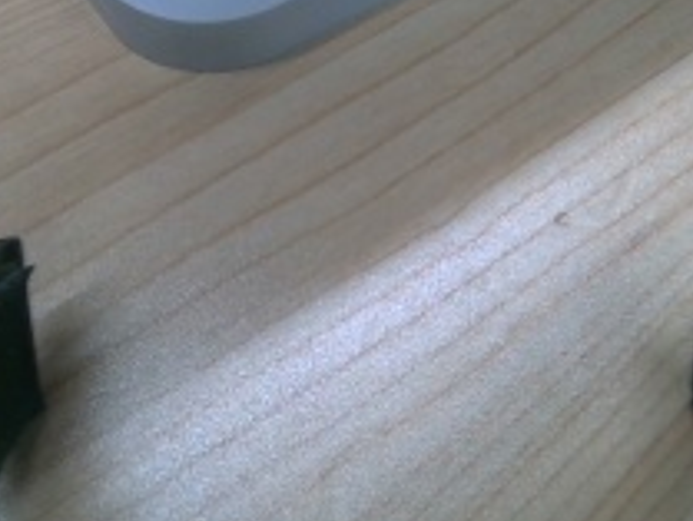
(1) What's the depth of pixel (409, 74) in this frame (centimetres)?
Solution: Its depth is about 12.2 cm.
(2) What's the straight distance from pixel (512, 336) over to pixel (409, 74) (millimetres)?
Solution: ~47 mm
